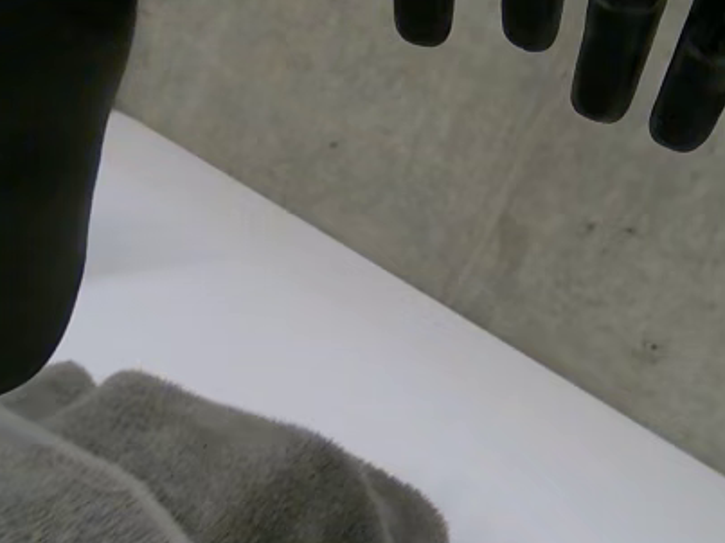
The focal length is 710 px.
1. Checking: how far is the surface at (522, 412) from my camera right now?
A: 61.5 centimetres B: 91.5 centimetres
A
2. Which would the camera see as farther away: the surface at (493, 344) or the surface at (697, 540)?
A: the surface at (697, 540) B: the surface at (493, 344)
B
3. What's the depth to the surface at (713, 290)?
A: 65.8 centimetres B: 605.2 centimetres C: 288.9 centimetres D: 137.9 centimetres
A
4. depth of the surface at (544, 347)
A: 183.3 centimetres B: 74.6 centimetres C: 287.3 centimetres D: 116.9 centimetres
B
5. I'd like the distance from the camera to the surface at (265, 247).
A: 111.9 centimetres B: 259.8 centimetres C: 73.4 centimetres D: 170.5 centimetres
C
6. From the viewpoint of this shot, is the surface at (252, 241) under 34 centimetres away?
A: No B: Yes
A
